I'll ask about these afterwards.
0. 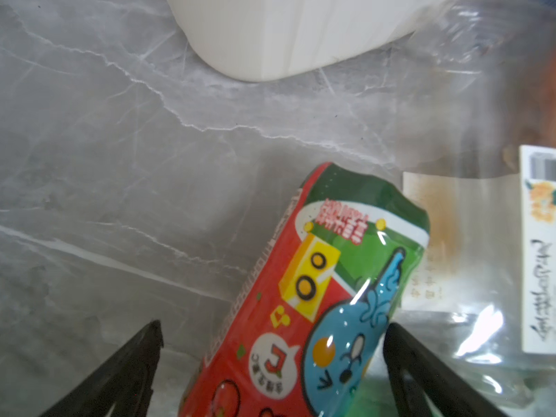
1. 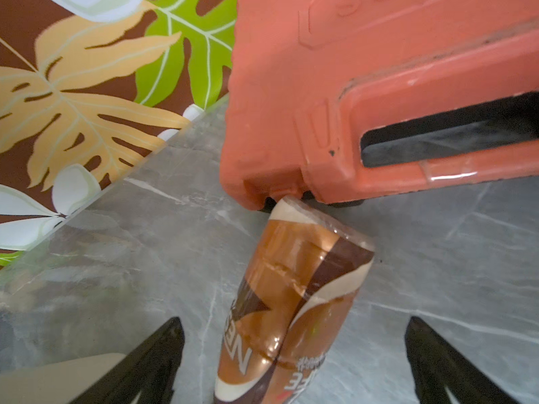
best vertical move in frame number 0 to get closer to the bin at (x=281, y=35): up
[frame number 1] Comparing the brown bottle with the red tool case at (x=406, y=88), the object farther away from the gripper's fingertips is the red tool case.
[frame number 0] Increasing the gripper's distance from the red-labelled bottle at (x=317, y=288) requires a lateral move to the left.
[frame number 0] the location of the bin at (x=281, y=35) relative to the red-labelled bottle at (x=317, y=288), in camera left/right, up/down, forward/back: 1.1 cm left, 10.2 cm up and 2.9 cm forward
